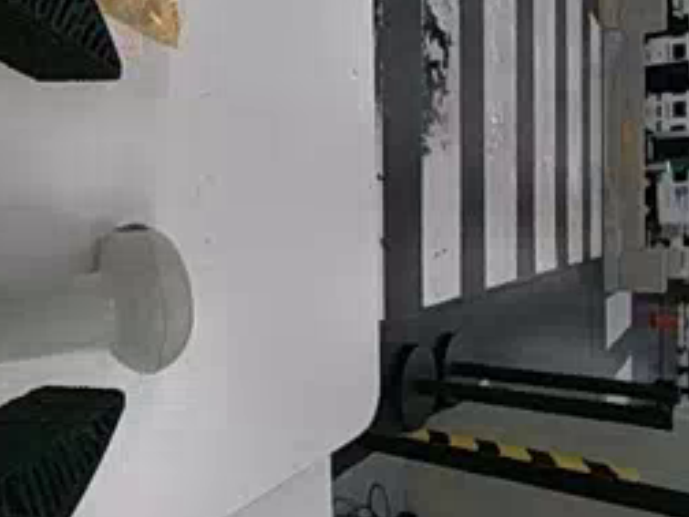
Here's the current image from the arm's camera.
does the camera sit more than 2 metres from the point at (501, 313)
yep
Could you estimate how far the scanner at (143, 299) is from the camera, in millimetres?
Maybe 255 millimetres.
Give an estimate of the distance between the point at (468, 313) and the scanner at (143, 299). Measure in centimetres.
I'd say 269.5 centimetres.
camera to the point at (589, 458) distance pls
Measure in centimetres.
I'd estimate 204.7 centimetres.
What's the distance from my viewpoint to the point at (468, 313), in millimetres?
2853 millimetres.
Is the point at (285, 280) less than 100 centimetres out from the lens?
yep
